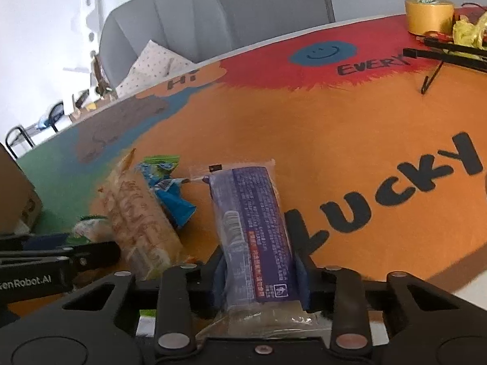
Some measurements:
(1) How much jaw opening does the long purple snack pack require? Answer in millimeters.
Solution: 30 millimetres
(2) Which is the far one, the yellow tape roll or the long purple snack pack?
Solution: The yellow tape roll
